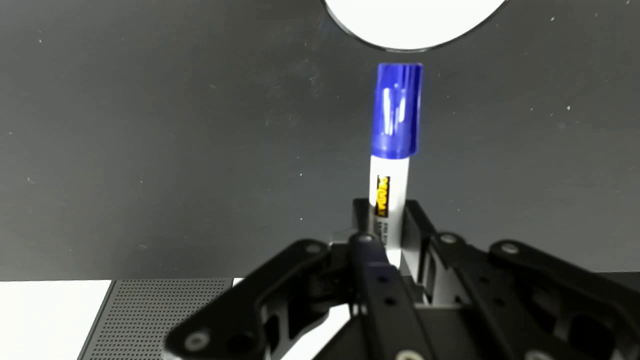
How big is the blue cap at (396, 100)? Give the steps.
Real span ≈ 3.7 cm
Opposite edges: (393, 158), (399, 63)
Apparent span = √((399 − 393)² + (158 − 63)²) = 95 px
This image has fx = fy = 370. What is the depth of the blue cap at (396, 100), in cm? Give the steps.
Distance = focal length × real span ÷ apparent span = 370 × 3.7 ÷ 95 = 14.4 cm
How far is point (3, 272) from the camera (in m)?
0.50
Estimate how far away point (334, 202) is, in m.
0.40
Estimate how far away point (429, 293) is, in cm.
13.0
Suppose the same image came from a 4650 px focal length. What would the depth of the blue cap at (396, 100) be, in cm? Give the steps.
Distance = focal length × real span ÷ apparent span = 4650 × 3.7 ÷ 95 = 181.1 cm
